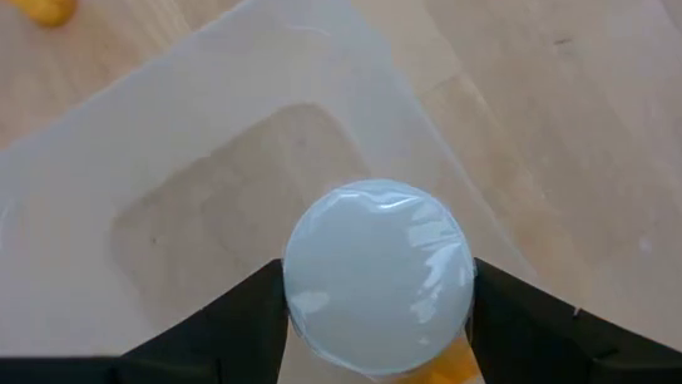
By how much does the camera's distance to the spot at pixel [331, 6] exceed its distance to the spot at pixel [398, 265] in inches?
3.5
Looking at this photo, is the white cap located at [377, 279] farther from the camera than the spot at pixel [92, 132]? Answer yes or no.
No
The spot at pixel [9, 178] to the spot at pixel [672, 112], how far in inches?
11.1
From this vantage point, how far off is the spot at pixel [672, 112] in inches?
7.0
